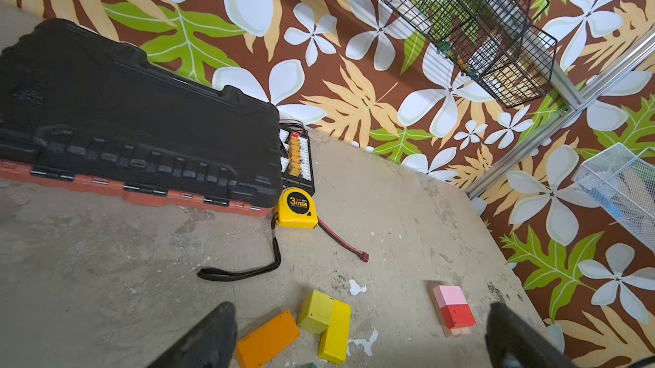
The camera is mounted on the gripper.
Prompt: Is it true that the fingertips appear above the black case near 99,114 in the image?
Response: Nope.

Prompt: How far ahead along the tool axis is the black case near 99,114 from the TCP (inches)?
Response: Approximately 7.3in.

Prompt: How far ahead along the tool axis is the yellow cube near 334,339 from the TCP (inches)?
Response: Approximately 4.6in.

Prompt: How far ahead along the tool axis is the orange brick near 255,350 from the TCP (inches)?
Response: Approximately 3.3in.

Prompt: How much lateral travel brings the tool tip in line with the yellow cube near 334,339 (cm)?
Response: About 2.8cm to the left, I think.

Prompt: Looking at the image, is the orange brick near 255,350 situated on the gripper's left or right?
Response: Should be left.

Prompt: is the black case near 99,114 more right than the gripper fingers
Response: nope

